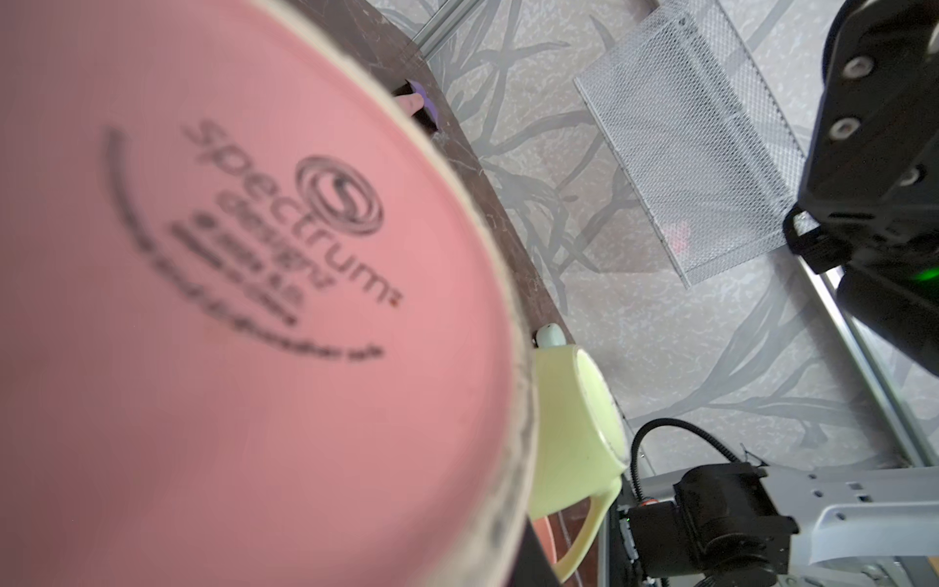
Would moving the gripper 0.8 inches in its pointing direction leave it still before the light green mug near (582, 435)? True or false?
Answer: true
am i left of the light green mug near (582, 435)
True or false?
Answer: true
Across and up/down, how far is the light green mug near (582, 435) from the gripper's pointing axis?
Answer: 2.0 inches to the right, 1.1 inches down
